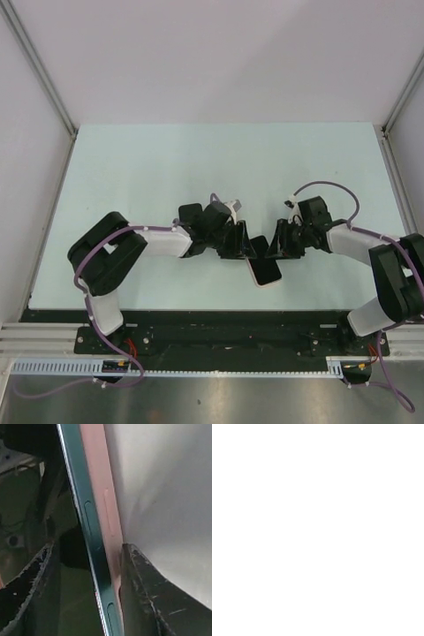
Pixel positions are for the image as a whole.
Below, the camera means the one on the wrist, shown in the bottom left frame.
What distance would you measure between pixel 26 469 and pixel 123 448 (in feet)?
0.111

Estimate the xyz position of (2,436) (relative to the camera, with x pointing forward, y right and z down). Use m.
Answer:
(0.138, -0.036, -0.032)

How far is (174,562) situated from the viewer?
0.474 ft

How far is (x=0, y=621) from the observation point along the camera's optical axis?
0.081 m

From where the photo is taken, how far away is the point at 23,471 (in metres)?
0.141

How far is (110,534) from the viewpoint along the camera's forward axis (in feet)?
0.465

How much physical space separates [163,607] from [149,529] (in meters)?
0.057

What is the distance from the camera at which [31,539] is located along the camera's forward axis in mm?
156

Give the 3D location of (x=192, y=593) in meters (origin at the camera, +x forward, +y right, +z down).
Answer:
(0.146, 0.030, 0.022)

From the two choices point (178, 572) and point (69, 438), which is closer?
point (69, 438)

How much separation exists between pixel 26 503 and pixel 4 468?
15 mm

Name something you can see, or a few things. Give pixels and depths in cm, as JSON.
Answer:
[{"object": "phone", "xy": [94, 514], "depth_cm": 13.4}]

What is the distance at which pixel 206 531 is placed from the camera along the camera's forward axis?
0.131 m

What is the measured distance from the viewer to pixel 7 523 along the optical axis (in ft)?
0.528

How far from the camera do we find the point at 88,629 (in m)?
0.161

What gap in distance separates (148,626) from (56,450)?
6.7 centimetres

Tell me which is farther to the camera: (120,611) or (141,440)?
(120,611)
